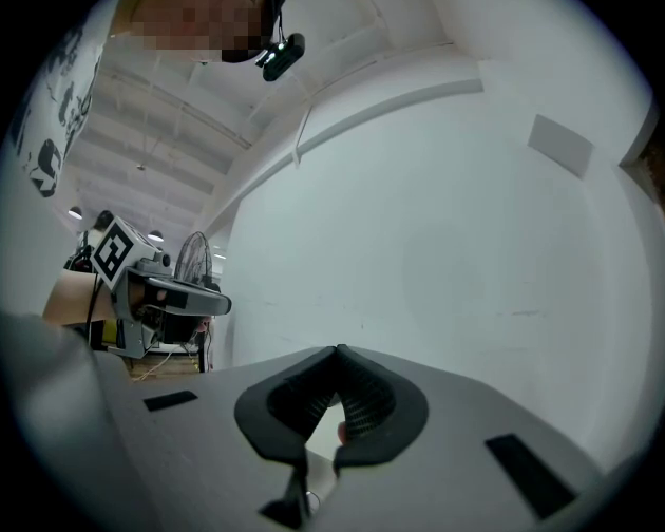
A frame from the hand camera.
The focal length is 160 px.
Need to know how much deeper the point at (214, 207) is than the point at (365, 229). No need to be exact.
It's 209 centimetres deeper.

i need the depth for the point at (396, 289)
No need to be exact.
It's 49 centimetres away.

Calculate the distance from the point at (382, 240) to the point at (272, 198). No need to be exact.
Best guess: 102 centimetres.

